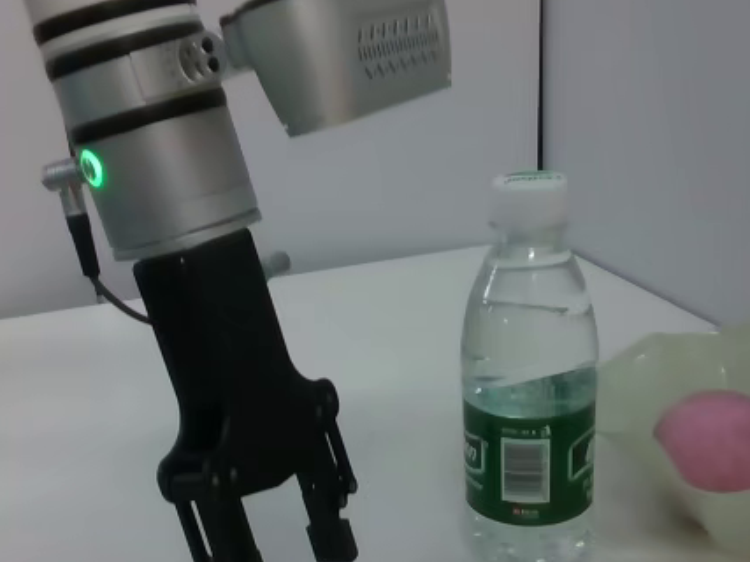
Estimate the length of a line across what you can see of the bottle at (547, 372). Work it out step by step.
True size ≈ 5.7 cm
Endpoints: (462, 372), (596, 372)
Size in the image = 596 − 462 = 134 px
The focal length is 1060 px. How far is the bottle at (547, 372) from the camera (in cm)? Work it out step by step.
Distance = focal length × true size / size in the image = 1060 × 5.7 / 134 = 45.1 cm
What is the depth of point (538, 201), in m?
0.42
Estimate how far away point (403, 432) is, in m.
0.64
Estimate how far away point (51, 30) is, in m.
0.35
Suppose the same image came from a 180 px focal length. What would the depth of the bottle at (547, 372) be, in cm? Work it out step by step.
Distance = focal length × true size / size in the image = 180 × 5.7 / 134 = 7.7 cm
